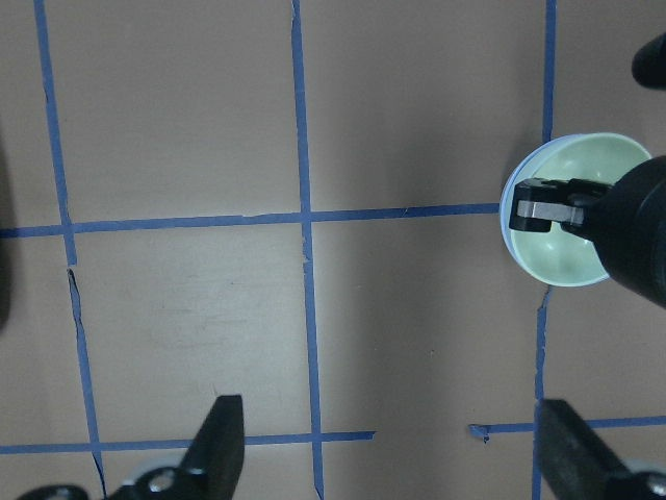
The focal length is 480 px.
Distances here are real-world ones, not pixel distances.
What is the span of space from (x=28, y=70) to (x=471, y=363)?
534mm

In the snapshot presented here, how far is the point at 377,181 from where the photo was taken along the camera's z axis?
48.3 cm

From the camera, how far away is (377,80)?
0.467 metres

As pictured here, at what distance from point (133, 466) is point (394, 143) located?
0.451m

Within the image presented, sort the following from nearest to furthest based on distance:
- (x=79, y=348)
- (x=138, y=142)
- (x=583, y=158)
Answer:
1. (x=583, y=158)
2. (x=138, y=142)
3. (x=79, y=348)

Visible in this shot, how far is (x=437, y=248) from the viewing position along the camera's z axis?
1.623 feet

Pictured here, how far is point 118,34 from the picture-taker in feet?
1.509

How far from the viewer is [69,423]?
0.528m

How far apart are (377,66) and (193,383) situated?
0.378m

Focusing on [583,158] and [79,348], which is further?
[79,348]

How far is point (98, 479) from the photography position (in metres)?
0.539

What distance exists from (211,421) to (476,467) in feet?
1.596

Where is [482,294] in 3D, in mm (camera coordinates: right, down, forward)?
(153, 44, 503)

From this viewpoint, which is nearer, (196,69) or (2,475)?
(196,69)

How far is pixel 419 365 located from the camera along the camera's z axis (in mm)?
516

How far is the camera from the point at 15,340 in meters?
0.511

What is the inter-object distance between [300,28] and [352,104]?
8.6 centimetres

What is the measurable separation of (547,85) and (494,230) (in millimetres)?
148

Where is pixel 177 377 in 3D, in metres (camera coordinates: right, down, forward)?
(-0.170, 0.135, 0.518)

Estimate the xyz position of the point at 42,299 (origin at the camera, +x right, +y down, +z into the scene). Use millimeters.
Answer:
(-307, 50, 504)

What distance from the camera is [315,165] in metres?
0.481

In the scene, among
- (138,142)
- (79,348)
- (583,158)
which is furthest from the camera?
(79,348)

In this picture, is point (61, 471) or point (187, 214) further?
point (61, 471)
